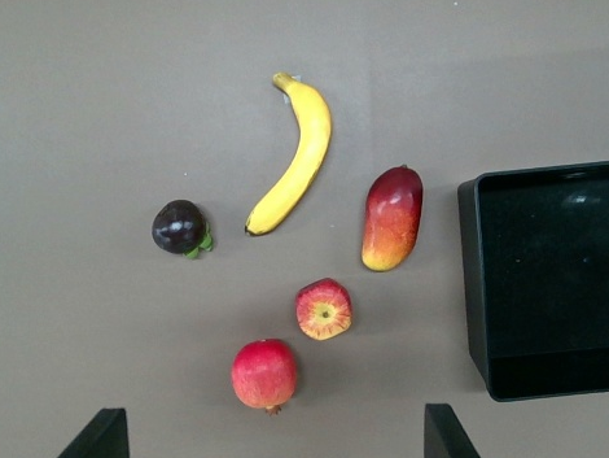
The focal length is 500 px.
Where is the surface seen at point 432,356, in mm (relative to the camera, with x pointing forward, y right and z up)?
(623, 159, -158)

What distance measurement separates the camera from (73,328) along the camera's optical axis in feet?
2.072

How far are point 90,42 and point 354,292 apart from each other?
0.437 metres

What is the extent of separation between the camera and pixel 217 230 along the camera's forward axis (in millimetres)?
615

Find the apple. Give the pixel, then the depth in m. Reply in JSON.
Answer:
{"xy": [324, 309], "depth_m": 0.561}

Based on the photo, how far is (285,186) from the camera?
57.3 centimetres

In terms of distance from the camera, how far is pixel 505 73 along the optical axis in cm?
58.8

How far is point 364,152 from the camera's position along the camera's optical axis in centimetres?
60.2

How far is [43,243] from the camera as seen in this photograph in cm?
62.2

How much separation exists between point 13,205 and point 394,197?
0.462 meters

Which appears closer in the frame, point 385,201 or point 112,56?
point 385,201

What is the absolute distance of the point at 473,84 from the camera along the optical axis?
1.937 feet

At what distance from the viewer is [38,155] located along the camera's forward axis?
24.08 inches

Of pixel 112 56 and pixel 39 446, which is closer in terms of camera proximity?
pixel 112 56

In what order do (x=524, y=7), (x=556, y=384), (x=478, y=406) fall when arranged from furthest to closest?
(x=478, y=406), (x=524, y=7), (x=556, y=384)

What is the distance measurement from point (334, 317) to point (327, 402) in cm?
14.1

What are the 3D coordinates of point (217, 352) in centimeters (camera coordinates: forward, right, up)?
(62.9, -10.9, -15.4)

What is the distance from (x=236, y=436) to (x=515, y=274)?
0.403m
